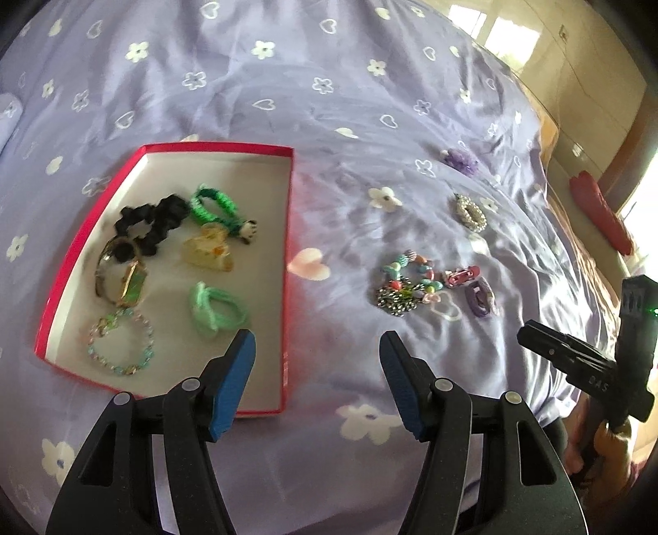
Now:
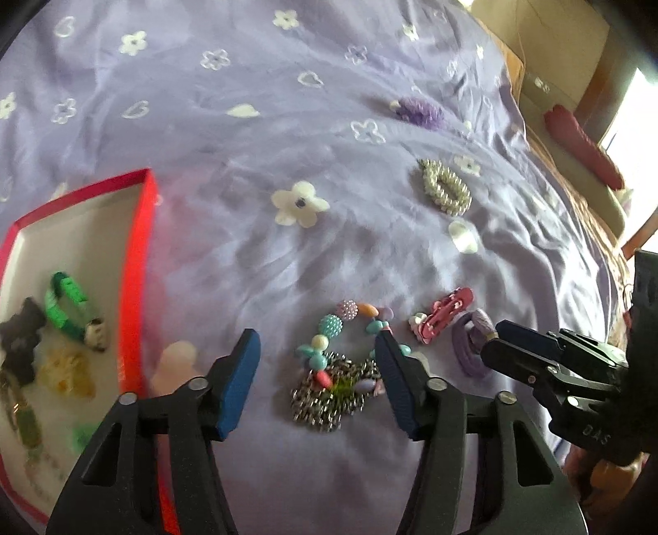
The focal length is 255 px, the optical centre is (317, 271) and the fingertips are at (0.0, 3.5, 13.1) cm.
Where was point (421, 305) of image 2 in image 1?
[448, 268]
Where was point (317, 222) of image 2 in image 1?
[395, 210]
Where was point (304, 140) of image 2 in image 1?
[387, 163]
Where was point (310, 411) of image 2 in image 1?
[388, 300]
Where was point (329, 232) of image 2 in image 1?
[401, 217]
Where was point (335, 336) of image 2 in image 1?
[404, 266]
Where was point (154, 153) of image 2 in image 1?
[286, 140]
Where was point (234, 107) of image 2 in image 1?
[339, 127]
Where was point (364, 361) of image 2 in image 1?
[417, 284]
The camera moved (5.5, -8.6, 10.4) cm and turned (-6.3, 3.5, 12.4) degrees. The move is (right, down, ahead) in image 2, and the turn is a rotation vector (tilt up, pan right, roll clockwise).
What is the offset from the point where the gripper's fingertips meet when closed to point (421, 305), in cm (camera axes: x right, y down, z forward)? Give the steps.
Match in image 1: (448, 268)
Lens distortion: too large to triangulate
Depth: about 16.4 cm
Right of the camera: about 7.2 cm
Down from the camera: about 2.4 cm
Offset = (right, down, depth) - fingertips = (7.2, 2.4, 16.4) - (0.0, 3.5, 13.1) = (7.2, -1.1, 3.3) cm
Would closing now pinch that exact spot? no
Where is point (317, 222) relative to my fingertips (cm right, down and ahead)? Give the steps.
Match in image 1: (395, 210)
Lens distortion: too large to triangulate
Depth: about 18.3 cm
Right of the camera = (x - centre x) * depth / focal length = (317 - 317) * 18.3 / 255 = 0.0 cm
Down from the camera = (y - centre y) * depth / focal length = (222 - 271) * 18.3 / 255 = -3.5 cm
Offset = (right, down, depth) - fingertips = (0.0, -3.5, 18.3) - (0.0, 3.5, 13.1) = (0.0, -7.0, 5.2) cm
Would closing now pinch that exact spot? no
